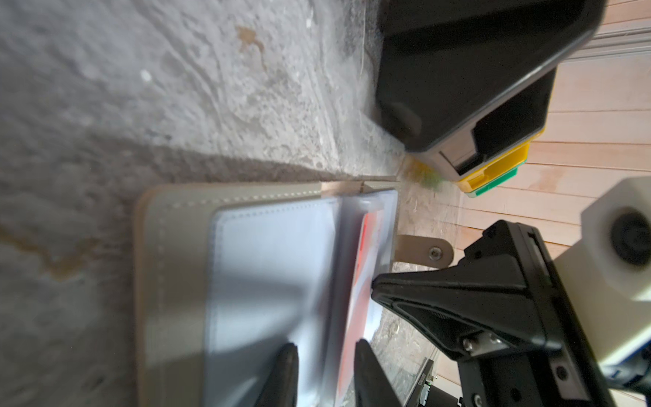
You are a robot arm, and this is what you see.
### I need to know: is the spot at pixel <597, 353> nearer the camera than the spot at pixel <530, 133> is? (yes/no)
Yes

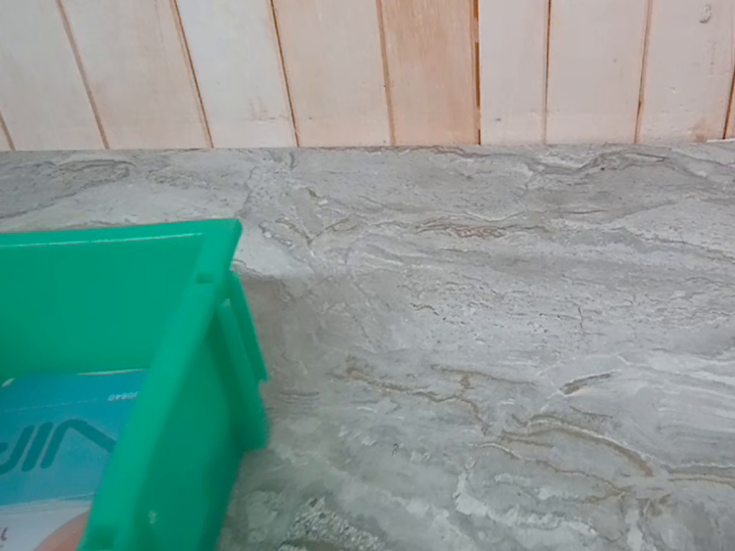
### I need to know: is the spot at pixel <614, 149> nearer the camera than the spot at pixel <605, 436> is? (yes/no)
No

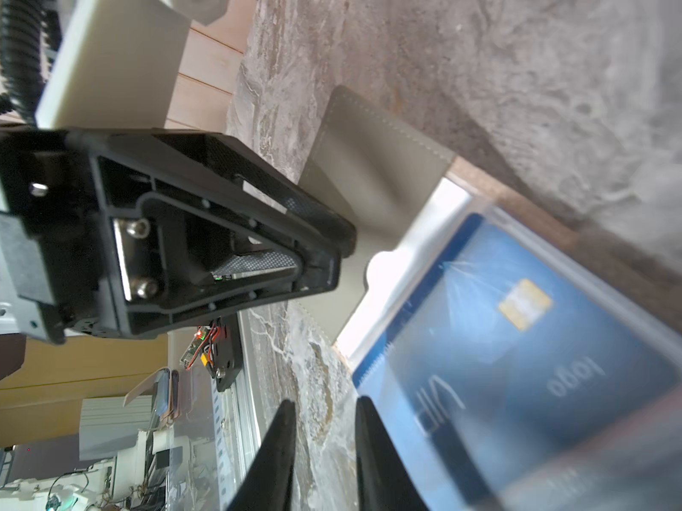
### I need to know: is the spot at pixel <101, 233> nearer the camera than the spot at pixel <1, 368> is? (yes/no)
Yes

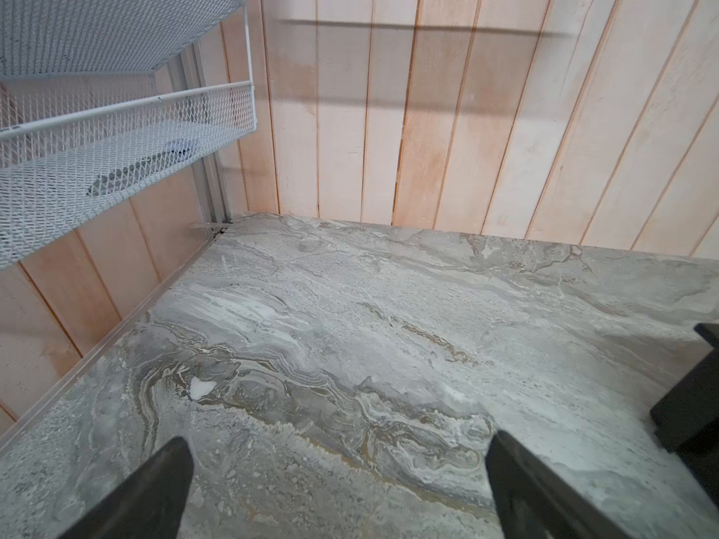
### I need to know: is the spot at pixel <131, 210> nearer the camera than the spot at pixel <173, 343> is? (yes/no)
No

